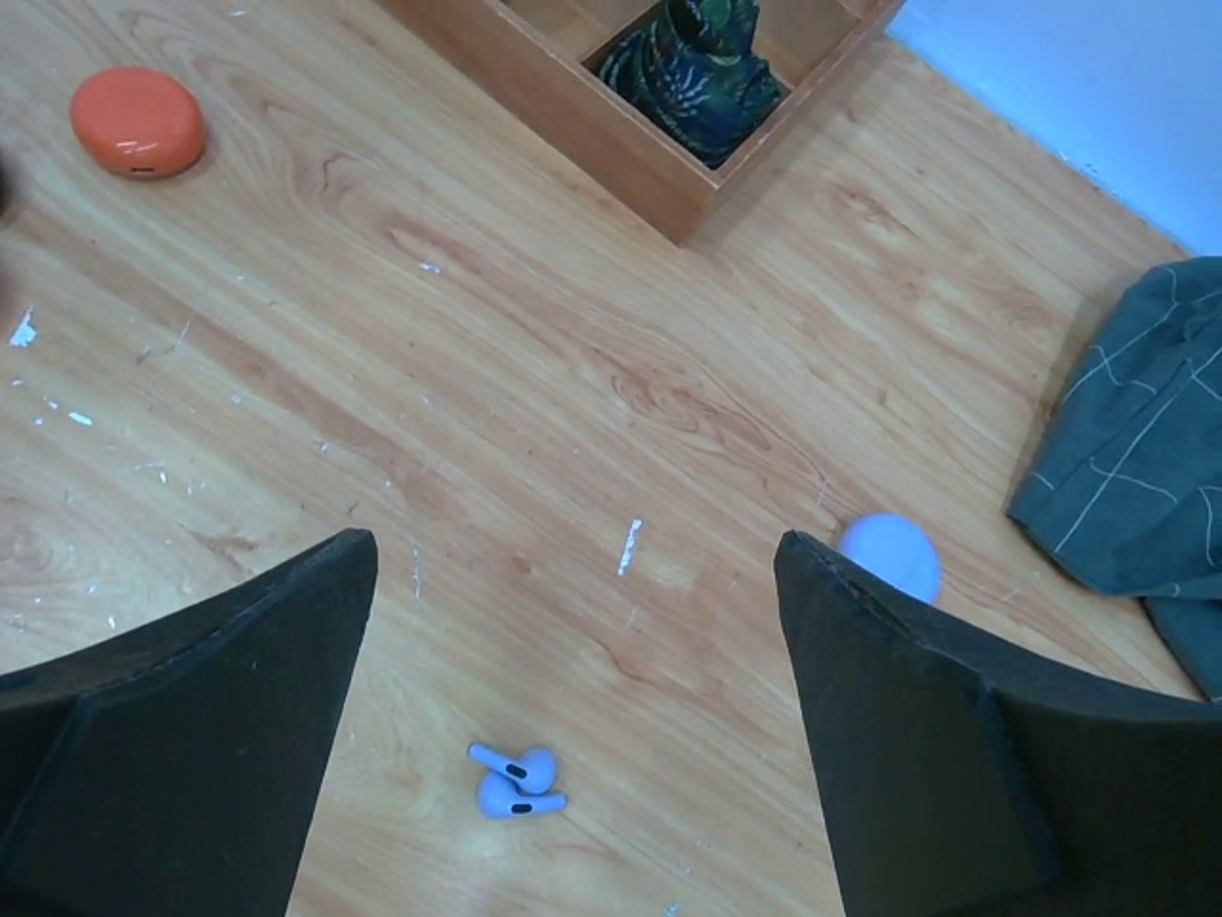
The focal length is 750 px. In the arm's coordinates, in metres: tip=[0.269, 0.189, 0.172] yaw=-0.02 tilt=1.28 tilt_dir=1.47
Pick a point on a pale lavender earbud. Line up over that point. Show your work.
Pale lavender earbud: pixel (499, 797)
Where the gripper would land: (477, 655)
Error right in the picture ≈ 0.010 m
Error up in the picture ≈ -0.051 m
Picture right, in the arm's axes = (cos(yaw), sin(yaw)) = (cos(-0.02), sin(-0.02)) = (1.000, -0.020)
Picture up, in the arm's axes = (-sin(yaw), cos(yaw)) = (0.020, 1.000)
Move = error right * picture right + error up * picture up = 0.010 * (1.000, -0.020) + (-0.051) * (0.020, 1.000) = (0.009, -0.051) m
Target = tip + move = (0.269, 0.189) + (0.009, -0.051) = (0.278, 0.138) m
Distance to move = sqrt(0.009^2 + (-0.051)^2) = 0.052 m
Lined up before the move (within 0.02 m)? 0.052 >= 0.02, so no
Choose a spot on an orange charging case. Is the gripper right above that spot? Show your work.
Orange charging case: pixel (138, 119)
Where the gripper would land: (477, 655)
Error right in the picture ≈ -0.159 m
Error up in the picture ≈ 0.205 m
Picture right, in the arm's axes = (cos(yaw), sin(yaw)) = (cos(-0.02), sin(-0.02)) = (1.000, -0.020)
Picture up, in the arm's axes = (-sin(yaw), cos(yaw)) = (0.020, 1.000)
Move = error right * picture right + error up * picture up = -0.159 * (1.000, -0.020) + 0.205 * (0.020, 1.000) = (-0.155, 0.208) m
Target = tip + move = (0.269, 0.189) + (-0.155, 0.208) = (0.114, 0.397) m
Distance to move = sqrt((-0.155)^2 + 0.208^2) = 0.259 m
Lined up (within 0.02 m)? 0.259 >= 0.02, so no
